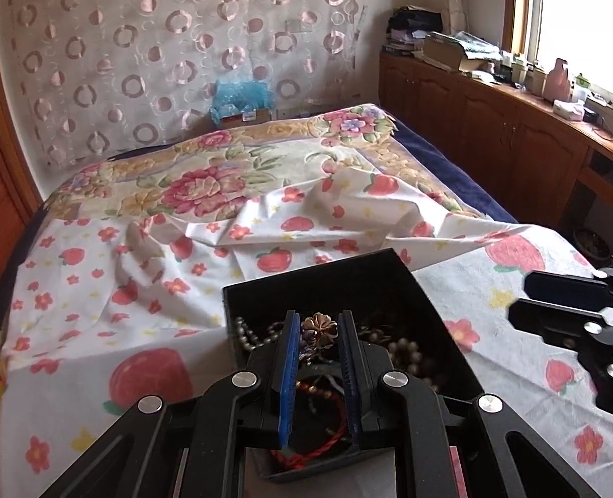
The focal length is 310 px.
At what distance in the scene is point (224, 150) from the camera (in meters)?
1.092

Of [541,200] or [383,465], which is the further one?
[541,200]

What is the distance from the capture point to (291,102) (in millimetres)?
1826

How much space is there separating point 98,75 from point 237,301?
188.5 cm

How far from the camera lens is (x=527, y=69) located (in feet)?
3.666

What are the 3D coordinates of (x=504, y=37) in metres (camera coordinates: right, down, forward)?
(1.131, -1.223, 1.202)

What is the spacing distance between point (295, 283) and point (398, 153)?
95.8cm

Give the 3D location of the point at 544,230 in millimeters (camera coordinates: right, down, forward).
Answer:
(309, -23, 315)

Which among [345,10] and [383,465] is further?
[345,10]

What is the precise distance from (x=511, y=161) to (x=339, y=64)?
1.220 meters

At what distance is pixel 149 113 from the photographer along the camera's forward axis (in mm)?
1565

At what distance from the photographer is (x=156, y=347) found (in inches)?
9.03

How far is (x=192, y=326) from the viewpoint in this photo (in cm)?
51.6

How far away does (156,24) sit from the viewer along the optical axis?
1.234 metres

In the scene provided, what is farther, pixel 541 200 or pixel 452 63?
pixel 452 63

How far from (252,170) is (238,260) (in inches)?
16.59

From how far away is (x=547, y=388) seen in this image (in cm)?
17.6

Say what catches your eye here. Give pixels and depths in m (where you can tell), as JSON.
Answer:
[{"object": "black box", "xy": [311, 271], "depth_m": 0.212}, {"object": "flower ornament", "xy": [319, 327]}, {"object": "bed", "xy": [119, 283], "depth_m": 0.628}]
